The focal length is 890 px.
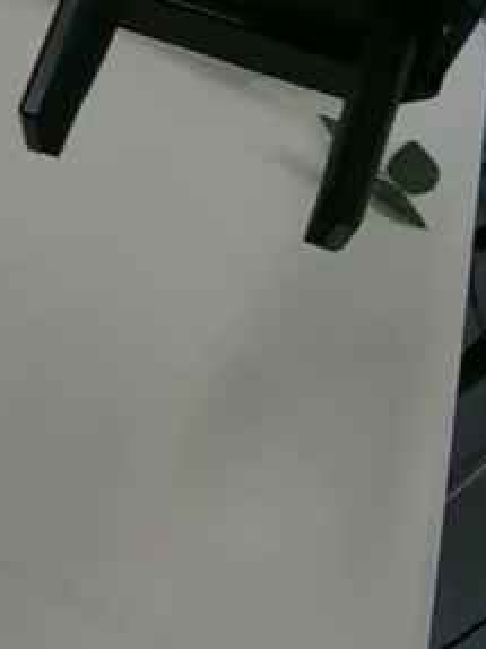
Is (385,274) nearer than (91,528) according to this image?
No

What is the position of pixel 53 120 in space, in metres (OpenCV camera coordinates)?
(-0.049, -0.052, 0.228)

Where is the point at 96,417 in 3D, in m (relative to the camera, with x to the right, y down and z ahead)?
(-0.078, 0.049, 0.465)

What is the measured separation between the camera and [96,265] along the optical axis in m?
0.535

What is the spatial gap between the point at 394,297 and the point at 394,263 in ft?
0.122

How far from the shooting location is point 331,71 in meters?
0.264

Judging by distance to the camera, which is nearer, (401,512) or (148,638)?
(148,638)

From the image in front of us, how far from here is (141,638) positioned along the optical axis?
0.397 metres

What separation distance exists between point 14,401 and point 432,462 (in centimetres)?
26.4

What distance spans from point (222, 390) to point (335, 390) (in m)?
0.082

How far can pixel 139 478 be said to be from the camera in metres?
0.453

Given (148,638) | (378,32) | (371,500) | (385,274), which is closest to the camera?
(378,32)

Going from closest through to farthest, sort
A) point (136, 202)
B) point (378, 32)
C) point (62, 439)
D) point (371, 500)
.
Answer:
point (378, 32) < point (62, 439) < point (371, 500) < point (136, 202)

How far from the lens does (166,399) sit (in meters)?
0.494

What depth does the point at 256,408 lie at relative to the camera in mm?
522

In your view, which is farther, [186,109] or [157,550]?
[186,109]

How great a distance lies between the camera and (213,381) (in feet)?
1.705

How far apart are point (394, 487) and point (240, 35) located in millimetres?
339

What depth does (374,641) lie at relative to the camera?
0.457 m

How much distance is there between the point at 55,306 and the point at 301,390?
15.9 cm

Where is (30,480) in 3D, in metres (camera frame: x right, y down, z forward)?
(-0.103, 0.076, 0.422)

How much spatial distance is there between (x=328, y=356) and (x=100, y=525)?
0.213 metres

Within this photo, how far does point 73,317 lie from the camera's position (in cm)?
50.1
